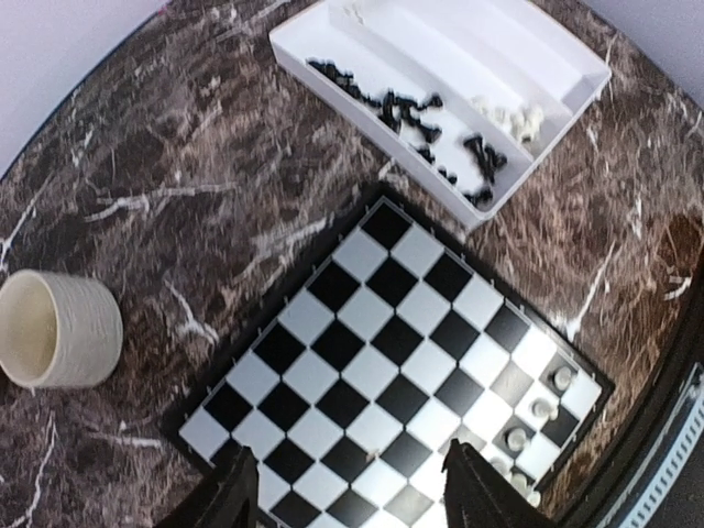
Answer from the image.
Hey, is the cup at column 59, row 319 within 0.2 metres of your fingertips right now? no
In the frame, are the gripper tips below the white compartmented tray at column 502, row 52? yes
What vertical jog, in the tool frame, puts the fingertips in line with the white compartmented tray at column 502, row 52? up 0.161 metres
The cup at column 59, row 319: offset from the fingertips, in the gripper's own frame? left 0.207 metres, down 0.037 metres and forward 0.119 metres
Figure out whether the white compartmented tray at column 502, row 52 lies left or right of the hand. right
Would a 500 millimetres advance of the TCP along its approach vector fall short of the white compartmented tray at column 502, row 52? no
